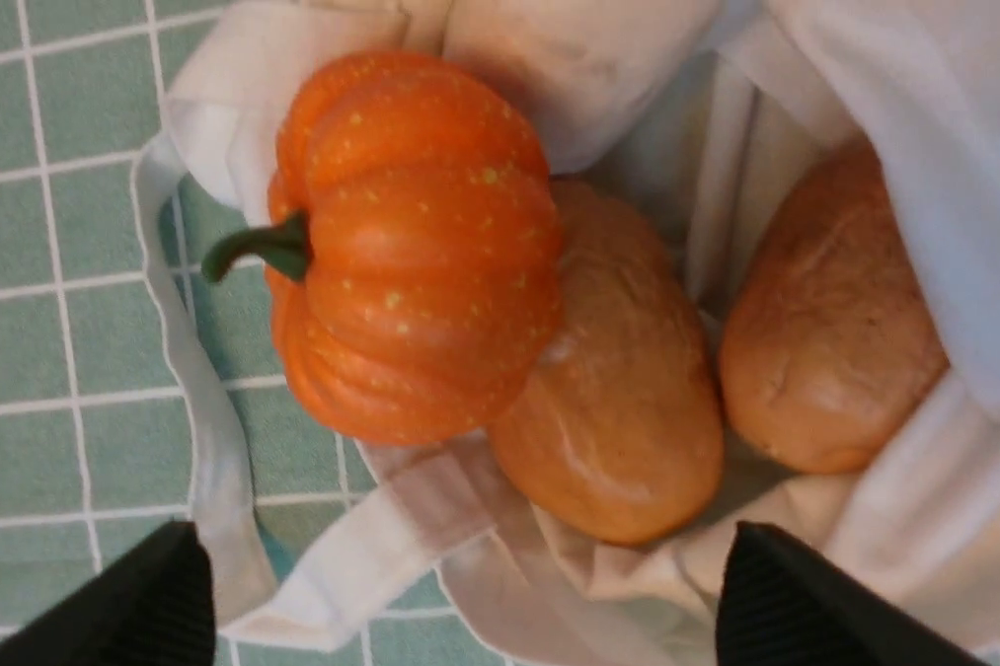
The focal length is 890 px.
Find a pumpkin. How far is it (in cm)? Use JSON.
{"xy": [411, 243], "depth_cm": 17.4}
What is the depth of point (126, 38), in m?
0.30
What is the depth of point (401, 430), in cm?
19.6
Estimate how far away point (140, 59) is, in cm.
29.8
